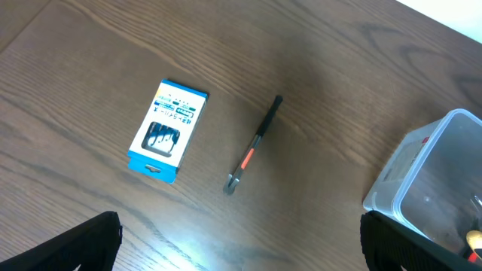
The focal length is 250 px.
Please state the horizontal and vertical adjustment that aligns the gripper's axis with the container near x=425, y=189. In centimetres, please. 30.8 cm right; 18.8 cm down
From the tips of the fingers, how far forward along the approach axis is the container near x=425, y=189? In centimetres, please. 25.5 cm
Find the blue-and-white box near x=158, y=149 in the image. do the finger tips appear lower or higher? lower
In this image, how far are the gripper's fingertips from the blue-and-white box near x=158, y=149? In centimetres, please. 30.7 cm
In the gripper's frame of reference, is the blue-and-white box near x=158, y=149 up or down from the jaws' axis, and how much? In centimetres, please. 11.2 cm down
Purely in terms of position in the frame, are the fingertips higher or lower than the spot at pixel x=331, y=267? higher
